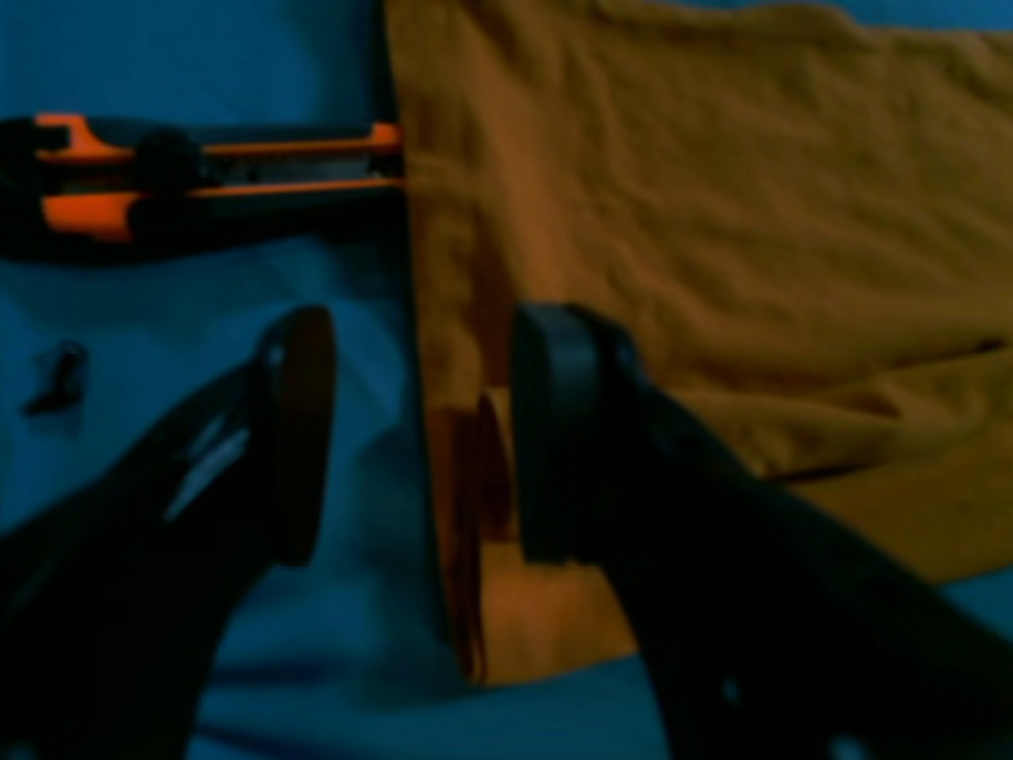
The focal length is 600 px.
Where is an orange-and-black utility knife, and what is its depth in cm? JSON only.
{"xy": [114, 180], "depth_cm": 19.2}
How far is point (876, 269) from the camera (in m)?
0.238
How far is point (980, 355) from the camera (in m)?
0.238
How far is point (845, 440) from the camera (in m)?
0.217
